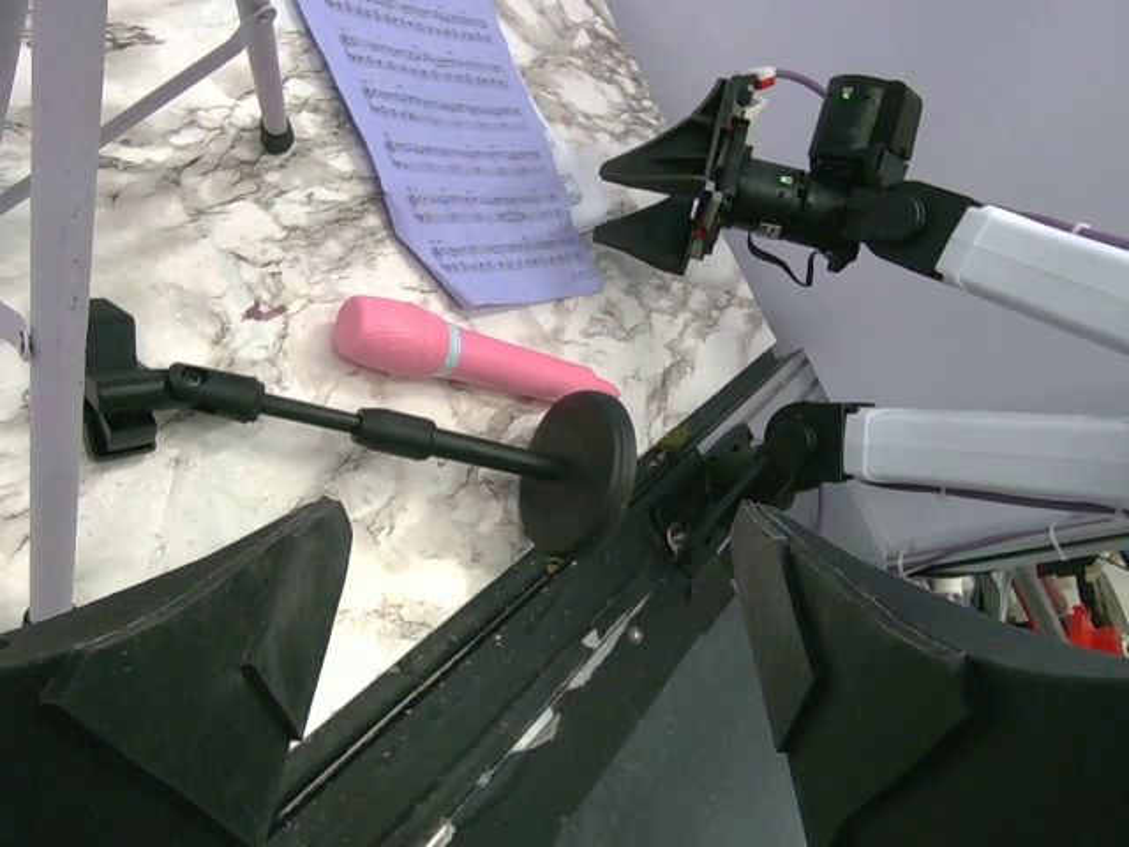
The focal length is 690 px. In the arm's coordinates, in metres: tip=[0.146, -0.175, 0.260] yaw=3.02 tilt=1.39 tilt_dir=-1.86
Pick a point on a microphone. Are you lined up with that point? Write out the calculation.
Microphone: pixel (390, 336)
Going straight down, the gripper lands at: (191, 647)
Gap right in the image: about 0.057 m
Gap up in the image: about 0.173 m
Image right, in the arm's axes = (cos(yaw), sin(yaw)) = (cos(3.02), sin(3.02)) = (-0.993, 0.121)
Image up, in the arm's axes = (-sin(yaw), cos(yaw)) = (-0.121, -0.993)
Move = gap right * image right + gap up * image up = 0.057 * (-0.993, 0.121) + 0.173 * (-0.121, -0.993) = (-0.078, -0.165) m
New position = tip + move = (0.146, -0.175) + (-0.078, -0.165) = (0.068, -0.340) m
Distance to move = sqrt((-0.078)^2 + (-0.165)^2) = 0.183 m
Lined up (within 0.02 m)? 0.183 >= 0.02, so no
